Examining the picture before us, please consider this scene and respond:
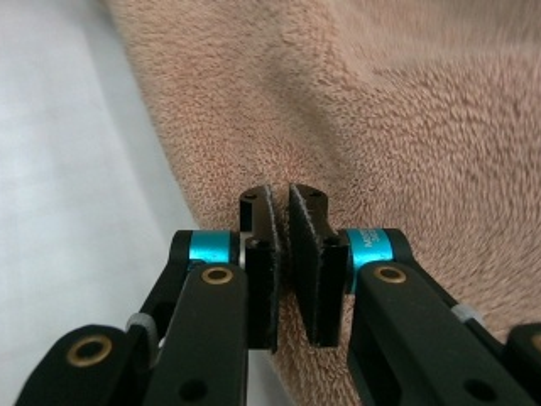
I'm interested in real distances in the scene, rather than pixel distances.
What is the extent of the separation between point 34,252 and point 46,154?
0.055m

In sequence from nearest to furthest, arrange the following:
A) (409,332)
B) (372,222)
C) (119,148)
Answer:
(409,332)
(372,222)
(119,148)

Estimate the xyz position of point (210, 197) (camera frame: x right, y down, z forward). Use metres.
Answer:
(-0.023, -0.002, 0.136)

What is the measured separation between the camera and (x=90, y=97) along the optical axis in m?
0.204

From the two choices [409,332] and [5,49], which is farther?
[5,49]

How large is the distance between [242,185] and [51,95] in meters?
0.142

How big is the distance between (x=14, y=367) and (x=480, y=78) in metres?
0.228

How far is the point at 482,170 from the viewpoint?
15.8 centimetres

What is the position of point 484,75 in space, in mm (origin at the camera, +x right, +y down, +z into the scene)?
(92, -55, 165)

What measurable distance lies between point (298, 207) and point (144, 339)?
0.180 ft

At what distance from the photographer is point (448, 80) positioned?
166 millimetres

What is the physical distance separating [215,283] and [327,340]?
0.111 feet

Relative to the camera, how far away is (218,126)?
0.152 meters

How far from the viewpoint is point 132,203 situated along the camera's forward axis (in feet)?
0.577

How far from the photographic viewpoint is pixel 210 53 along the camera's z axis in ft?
0.535

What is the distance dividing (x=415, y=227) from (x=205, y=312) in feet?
0.369

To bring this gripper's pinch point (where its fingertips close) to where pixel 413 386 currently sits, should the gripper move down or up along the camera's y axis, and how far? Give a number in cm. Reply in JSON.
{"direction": "down", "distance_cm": 2.0}

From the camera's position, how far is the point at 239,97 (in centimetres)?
16.0

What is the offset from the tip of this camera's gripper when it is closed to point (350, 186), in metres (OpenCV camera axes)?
(0.031, -0.013, 0.033)

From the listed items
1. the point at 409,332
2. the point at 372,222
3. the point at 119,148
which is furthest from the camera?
the point at 119,148

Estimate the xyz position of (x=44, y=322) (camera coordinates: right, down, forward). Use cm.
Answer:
(-9.5, 5.0, 14.6)

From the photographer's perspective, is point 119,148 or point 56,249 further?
point 119,148

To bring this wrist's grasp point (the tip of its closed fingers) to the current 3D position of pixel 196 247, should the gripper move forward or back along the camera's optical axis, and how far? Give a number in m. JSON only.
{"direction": "back", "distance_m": 0.029}

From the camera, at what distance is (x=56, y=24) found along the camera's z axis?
8.91 inches

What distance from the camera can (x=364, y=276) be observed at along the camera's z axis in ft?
0.240

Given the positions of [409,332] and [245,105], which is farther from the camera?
[245,105]

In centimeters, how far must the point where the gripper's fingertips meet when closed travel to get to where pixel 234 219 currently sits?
2.4
